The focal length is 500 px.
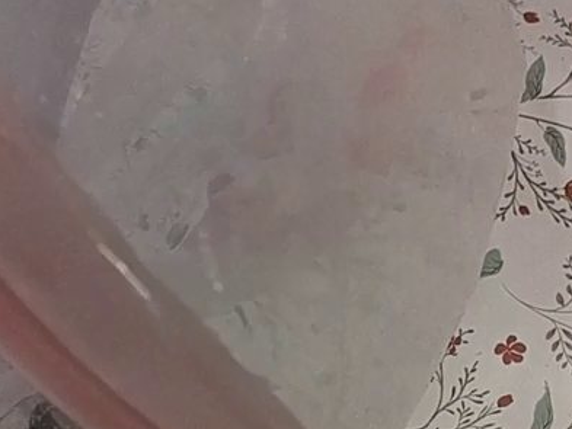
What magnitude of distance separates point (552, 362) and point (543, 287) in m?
0.04

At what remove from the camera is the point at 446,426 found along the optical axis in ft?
0.86

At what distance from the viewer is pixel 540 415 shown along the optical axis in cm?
22.8

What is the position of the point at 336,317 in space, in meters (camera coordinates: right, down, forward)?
(0.028, 0.057, 0.271)

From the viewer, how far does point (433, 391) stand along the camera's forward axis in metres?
0.27

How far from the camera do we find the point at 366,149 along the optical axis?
0.906 ft

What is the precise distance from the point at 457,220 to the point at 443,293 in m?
0.04

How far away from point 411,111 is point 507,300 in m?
0.12

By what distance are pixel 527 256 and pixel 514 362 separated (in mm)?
59

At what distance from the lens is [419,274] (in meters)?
0.27

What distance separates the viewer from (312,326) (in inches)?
10.61

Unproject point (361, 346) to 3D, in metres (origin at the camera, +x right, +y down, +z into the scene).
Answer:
(0.042, 0.075, 0.271)

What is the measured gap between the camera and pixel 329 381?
0.27 metres

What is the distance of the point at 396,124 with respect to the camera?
0.901ft

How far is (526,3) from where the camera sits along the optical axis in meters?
0.25

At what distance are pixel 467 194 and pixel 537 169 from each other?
0.138ft

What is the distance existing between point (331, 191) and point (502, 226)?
0.10 meters

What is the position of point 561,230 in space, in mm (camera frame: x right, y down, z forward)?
(144, 8, 233)
